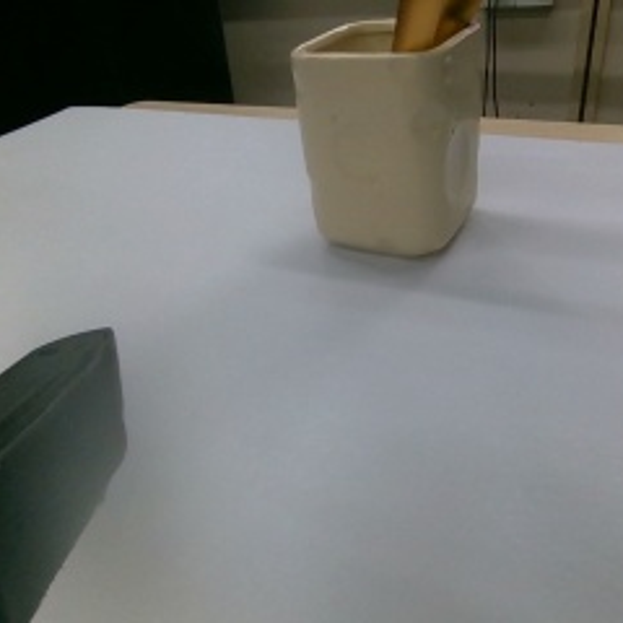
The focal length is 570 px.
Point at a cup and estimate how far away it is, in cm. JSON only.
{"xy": [388, 131], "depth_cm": 27.0}
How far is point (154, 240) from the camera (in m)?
0.372
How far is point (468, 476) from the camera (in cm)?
19.6
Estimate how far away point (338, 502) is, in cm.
19.3
